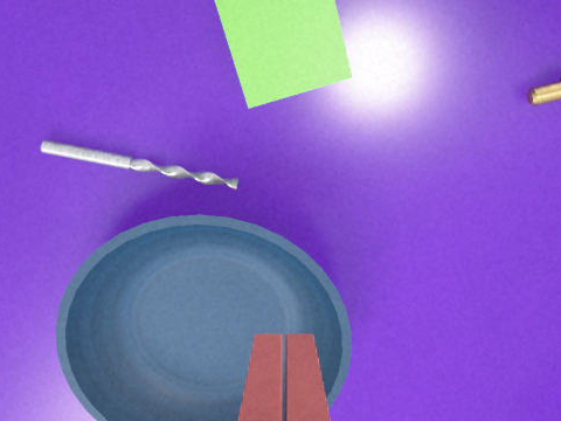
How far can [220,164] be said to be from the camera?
15.6 centimetres

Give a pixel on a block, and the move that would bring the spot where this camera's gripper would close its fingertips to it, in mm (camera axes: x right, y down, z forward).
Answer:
(284, 46), offset (0, -77, -11)

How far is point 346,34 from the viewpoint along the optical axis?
143 mm

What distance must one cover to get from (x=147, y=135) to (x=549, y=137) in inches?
4.96

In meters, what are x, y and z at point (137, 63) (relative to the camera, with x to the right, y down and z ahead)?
(-0.042, -0.043, 0.145)

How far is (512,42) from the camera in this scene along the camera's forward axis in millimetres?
144

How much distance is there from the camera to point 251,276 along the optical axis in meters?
0.166

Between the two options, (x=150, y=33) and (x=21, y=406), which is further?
(x=21, y=406)

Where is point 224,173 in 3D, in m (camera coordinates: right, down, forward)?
(-0.018, -0.012, 0.157)

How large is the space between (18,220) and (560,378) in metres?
0.204

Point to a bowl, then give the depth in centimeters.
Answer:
[192, 318], 17.1 centimeters

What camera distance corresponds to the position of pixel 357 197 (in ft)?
0.526

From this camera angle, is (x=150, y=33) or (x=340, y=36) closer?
(x=340, y=36)

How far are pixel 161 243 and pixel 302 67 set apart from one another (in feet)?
0.244

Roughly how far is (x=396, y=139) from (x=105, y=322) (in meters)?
0.113

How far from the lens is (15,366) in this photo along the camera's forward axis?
0.182 meters

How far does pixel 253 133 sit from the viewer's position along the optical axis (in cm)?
15.3

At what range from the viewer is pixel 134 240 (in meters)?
0.147
